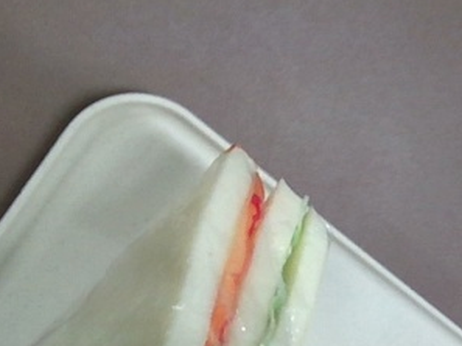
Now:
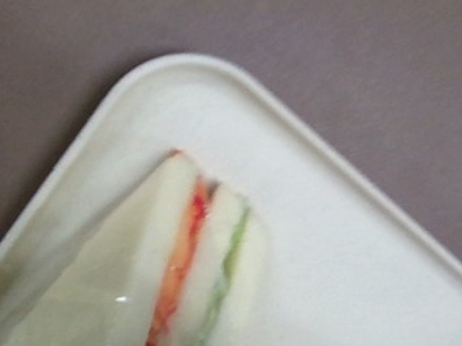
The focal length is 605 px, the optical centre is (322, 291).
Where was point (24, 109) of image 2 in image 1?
out of view
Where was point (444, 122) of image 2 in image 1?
[365, 144]
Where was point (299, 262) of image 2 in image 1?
hidden
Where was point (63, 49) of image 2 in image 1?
[28, 90]
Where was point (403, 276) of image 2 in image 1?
[335, 278]
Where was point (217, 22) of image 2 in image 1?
[160, 65]
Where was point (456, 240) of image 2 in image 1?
[382, 247]
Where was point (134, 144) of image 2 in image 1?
[91, 168]
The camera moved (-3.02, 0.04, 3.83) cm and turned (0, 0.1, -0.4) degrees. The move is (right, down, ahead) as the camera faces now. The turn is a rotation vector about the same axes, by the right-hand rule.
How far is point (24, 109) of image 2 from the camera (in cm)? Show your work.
Match in image 1: out of view, so can't triangulate
Depth ≈ 20.6 cm
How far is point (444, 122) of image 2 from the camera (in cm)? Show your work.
Match in image 1: (365, 144)
Lens distortion: small
Without the rotation = (365, 144) rotated by (0, -0.1, 0.4) degrees = (365, 144)
Parallax in x = 365 − 444 = -79 px
Pixels from centre = 365 − 322 = 43 px
Depth = (focal length × move right − pixels from centre × move ahead) / parallax = (605 × (-3.02) − 43 × 3.83) / (-79) = (-1827.1 − 164.69) / (-79) = -1991.79 / (-79) = 25.2 cm
